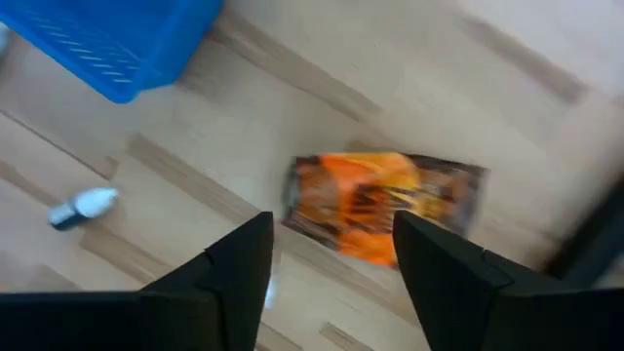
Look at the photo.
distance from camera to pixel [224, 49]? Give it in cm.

~20.3 centimetres

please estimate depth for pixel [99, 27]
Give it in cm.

~20.4 centimetres

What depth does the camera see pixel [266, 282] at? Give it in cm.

~9.5 centimetres

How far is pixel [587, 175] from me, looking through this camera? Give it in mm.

~193 millimetres

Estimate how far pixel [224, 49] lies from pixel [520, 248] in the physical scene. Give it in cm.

~23.0 centimetres

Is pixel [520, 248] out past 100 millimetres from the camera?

yes

